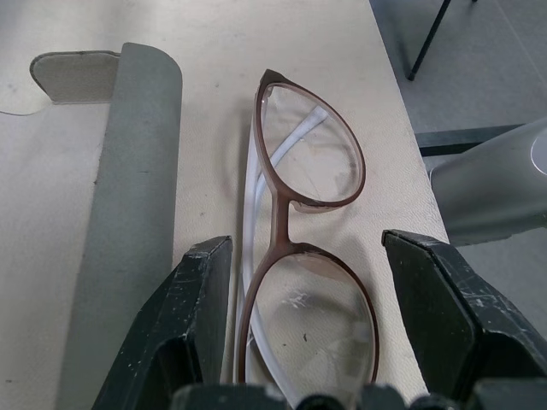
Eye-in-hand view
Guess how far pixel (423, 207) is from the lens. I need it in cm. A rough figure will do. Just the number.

12

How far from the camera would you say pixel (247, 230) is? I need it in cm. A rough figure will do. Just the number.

12

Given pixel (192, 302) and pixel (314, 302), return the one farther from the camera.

pixel (314, 302)

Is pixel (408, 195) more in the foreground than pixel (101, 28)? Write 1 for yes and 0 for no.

1

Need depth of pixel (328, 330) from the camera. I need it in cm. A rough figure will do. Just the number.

11

